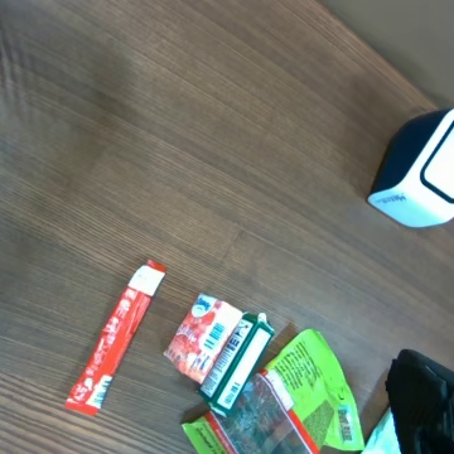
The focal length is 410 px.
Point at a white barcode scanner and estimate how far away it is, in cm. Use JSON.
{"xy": [445, 144], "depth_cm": 43.4}
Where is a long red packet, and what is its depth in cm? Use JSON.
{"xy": [87, 395], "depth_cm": 37.3}
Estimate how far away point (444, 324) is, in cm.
54.0
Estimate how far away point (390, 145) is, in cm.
50.5
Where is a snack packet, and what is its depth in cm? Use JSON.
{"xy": [209, 322], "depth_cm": 37.2}
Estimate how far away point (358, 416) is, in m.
0.49
